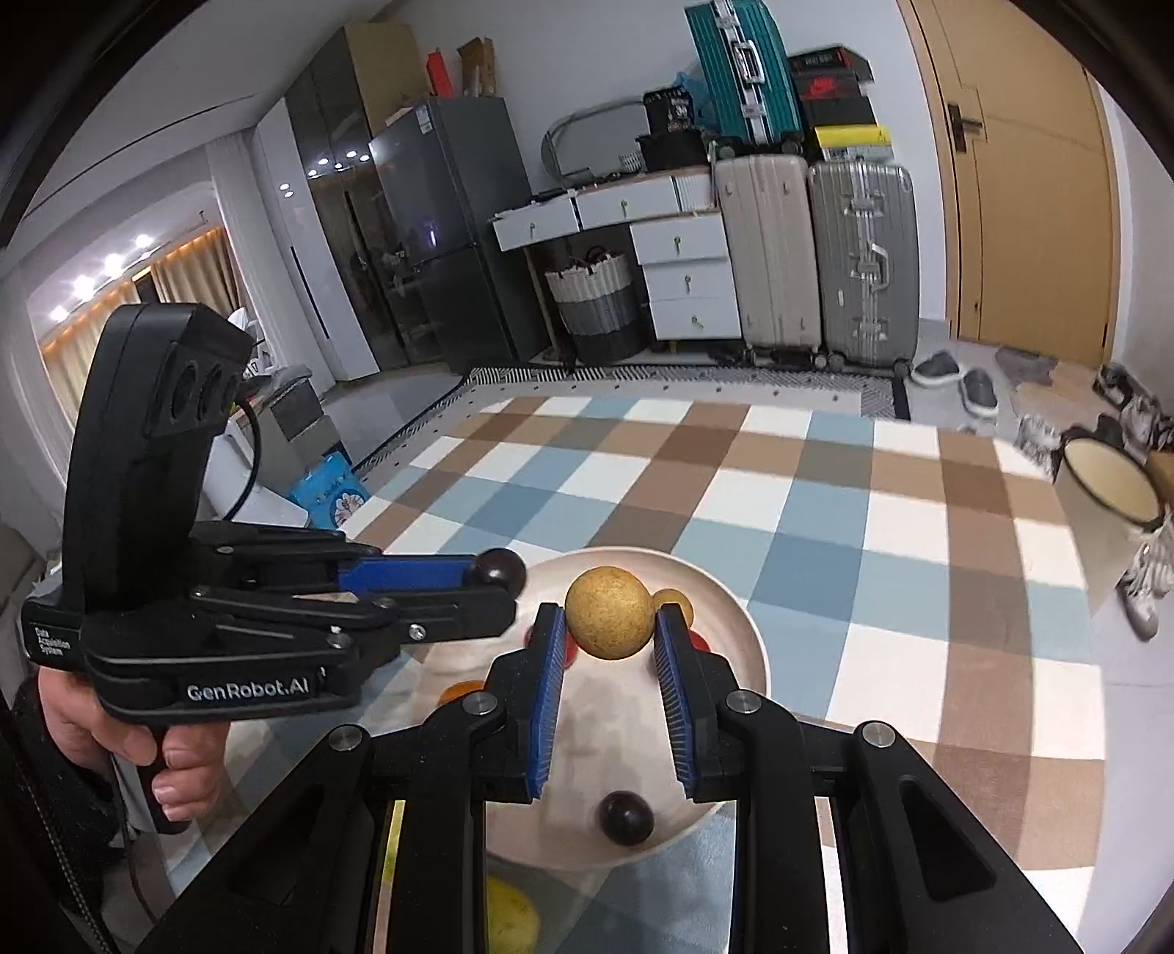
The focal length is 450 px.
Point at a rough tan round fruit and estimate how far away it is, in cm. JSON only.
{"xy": [608, 613], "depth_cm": 11.6}
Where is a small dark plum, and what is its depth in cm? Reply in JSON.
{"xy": [624, 820], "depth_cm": 16.0}
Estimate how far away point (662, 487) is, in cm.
38.1
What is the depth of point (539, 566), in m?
0.298
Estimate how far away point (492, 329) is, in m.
2.002
